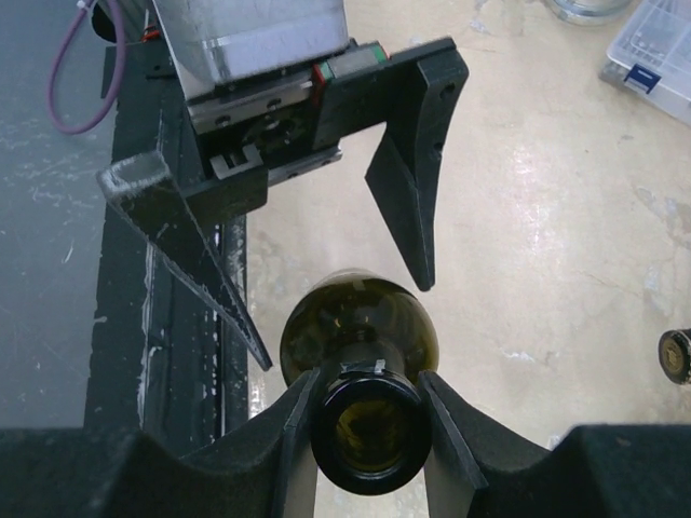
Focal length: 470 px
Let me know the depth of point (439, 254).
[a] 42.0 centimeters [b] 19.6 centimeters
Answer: [a]
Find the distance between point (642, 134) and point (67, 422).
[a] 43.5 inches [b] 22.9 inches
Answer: [b]
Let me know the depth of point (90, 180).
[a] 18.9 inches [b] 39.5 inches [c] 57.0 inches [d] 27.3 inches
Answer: [a]
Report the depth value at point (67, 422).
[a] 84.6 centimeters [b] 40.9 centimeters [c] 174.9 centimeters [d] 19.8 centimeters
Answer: [b]
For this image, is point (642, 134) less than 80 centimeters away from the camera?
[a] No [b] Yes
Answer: [b]
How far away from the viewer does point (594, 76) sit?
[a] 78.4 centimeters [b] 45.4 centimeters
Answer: [b]
